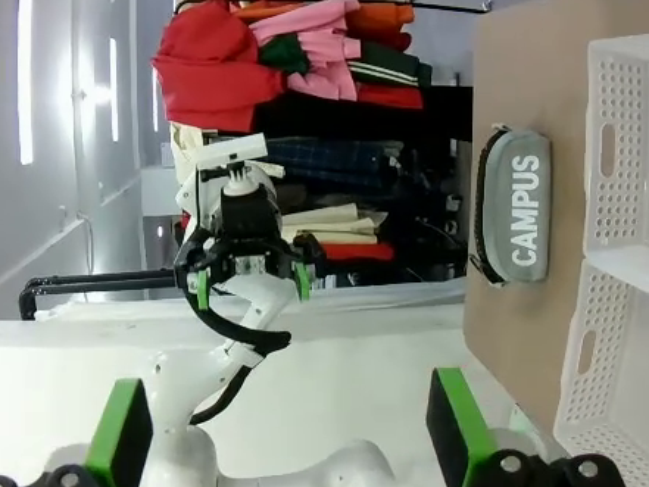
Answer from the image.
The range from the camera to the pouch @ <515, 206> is 0.7 metres.
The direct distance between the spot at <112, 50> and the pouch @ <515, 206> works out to 4.6 metres.
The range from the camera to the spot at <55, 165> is 3.2 metres.
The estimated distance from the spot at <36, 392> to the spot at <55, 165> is 1.9 metres.
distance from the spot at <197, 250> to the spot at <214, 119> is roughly 1.3 metres
